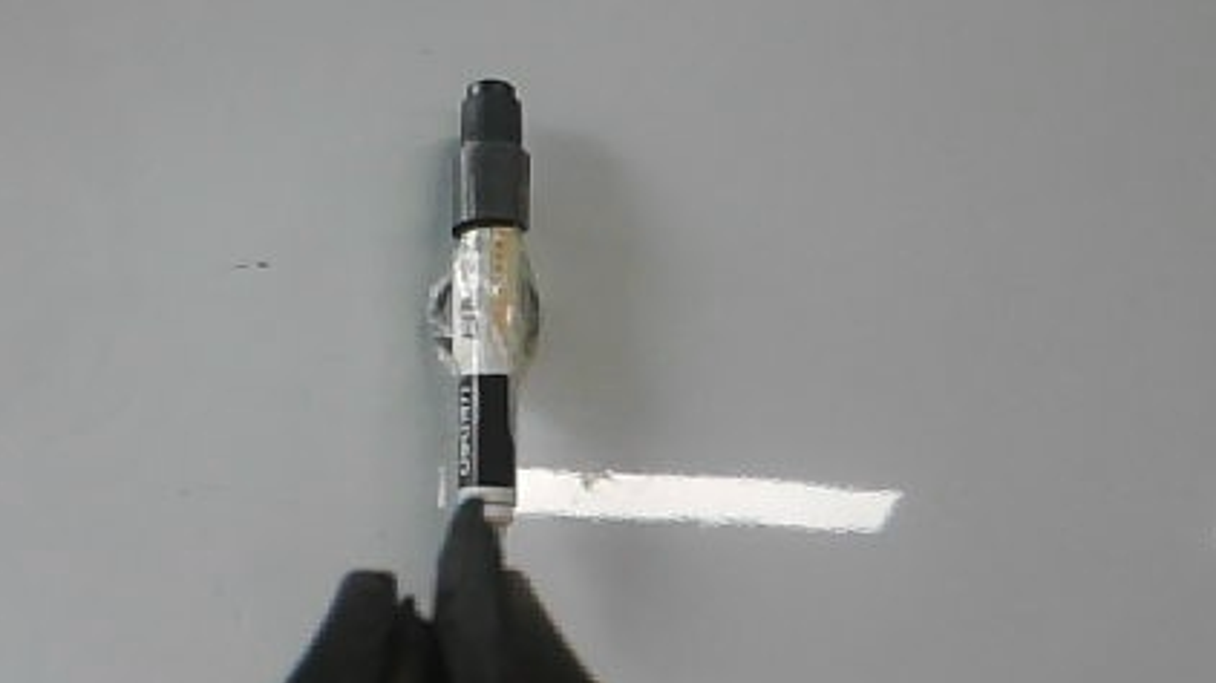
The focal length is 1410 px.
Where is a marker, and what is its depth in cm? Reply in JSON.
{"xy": [485, 312], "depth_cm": 36.2}
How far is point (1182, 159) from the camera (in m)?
0.404
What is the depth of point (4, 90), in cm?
38.0
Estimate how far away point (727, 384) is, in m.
0.381
